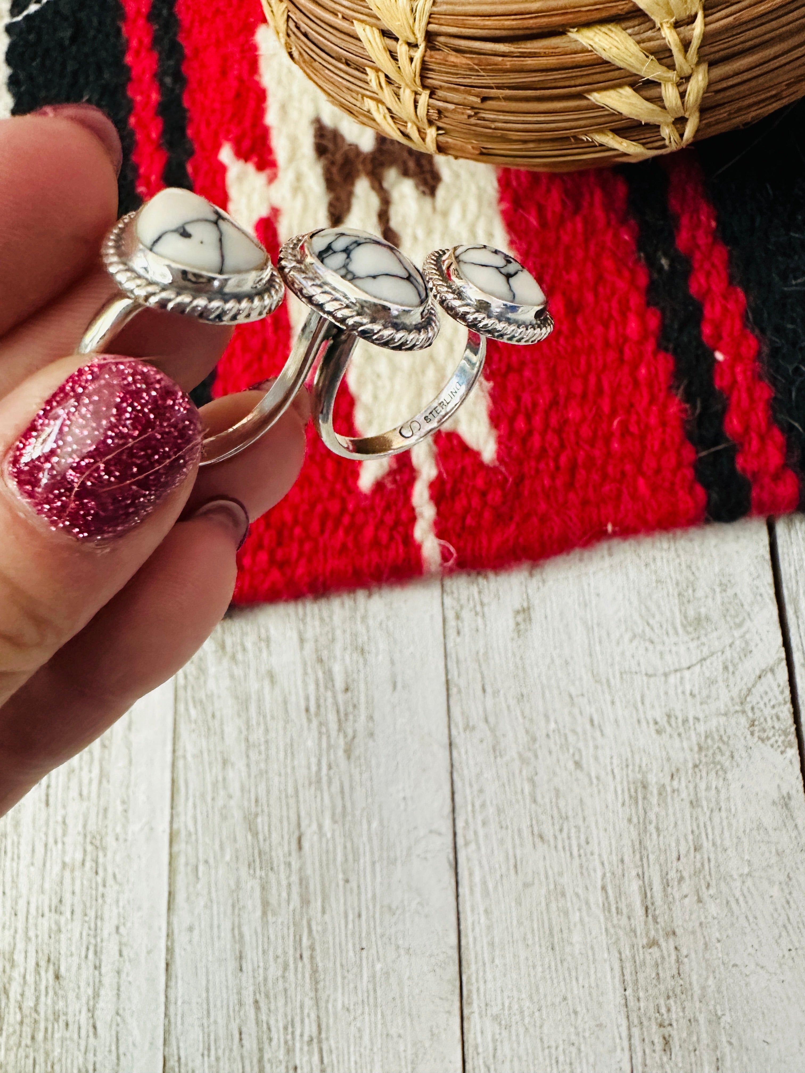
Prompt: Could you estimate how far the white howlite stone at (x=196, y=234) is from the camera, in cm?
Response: 14.6 cm

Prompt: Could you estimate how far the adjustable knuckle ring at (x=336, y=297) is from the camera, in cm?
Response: 15.2 cm

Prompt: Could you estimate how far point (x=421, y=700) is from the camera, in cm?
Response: 21.0 cm

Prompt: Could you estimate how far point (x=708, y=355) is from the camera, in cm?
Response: 21.9 cm

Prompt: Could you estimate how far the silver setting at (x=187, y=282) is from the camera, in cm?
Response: 14.4 cm

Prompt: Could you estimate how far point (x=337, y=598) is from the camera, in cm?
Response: 21.6 cm

